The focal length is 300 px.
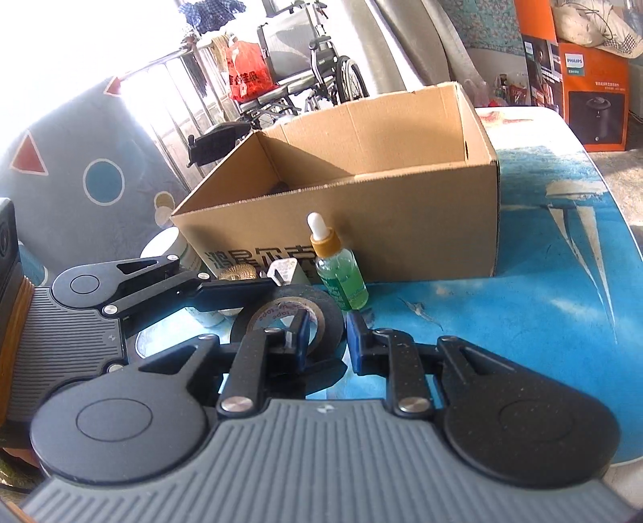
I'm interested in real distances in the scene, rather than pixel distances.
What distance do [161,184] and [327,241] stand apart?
5.023 ft

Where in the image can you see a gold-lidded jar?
(237,274)

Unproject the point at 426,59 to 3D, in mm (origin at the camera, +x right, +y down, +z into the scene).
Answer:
(452, -853, 1124)

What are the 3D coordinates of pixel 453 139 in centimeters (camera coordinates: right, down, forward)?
(17.8, -15.2, 37.9)

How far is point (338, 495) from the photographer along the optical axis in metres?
0.04

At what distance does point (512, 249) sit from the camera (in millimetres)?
270

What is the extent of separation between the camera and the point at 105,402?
0.05 meters

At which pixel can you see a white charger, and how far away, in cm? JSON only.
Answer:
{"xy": [287, 270], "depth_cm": 28.4}

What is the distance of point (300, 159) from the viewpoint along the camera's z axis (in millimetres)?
475

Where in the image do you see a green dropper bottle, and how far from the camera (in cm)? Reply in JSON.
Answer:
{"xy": [341, 278], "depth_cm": 25.6}

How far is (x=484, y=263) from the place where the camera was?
248mm

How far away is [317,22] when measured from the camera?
57.55 inches

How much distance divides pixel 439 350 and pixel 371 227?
16.9cm

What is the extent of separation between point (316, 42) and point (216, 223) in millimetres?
1402

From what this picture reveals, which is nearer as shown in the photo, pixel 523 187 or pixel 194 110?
pixel 523 187

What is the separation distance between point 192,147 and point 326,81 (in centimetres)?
75.0

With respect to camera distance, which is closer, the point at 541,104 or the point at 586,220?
the point at 586,220

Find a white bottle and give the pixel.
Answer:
(168, 250)

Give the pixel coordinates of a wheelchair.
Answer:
(305,73)

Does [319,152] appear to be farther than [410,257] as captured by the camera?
Yes

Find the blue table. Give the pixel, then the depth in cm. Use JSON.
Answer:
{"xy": [542, 302], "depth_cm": 21.5}

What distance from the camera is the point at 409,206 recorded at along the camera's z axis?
0.22m

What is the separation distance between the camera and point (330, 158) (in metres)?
0.46
